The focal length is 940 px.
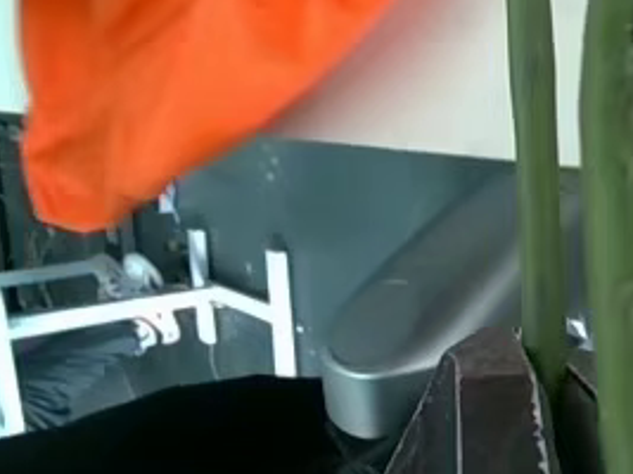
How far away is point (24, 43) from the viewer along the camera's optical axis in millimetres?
407

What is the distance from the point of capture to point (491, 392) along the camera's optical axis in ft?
0.241

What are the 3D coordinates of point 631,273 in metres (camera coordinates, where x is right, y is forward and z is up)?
(0.021, 0.059, -0.002)

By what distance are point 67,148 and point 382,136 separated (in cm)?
20.8

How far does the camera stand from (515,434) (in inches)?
2.66

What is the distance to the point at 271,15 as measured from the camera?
239 mm

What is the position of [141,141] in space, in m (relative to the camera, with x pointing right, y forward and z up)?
(-0.056, 0.325, 0.031)

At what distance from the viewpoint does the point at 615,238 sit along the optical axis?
5.9cm

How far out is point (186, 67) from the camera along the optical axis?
0.286 m

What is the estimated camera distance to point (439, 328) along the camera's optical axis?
50.6 centimetres

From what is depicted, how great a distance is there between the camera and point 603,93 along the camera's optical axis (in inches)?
2.30

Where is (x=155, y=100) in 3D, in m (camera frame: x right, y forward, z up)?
(-0.049, 0.311, 0.042)

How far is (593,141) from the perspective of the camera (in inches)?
2.34
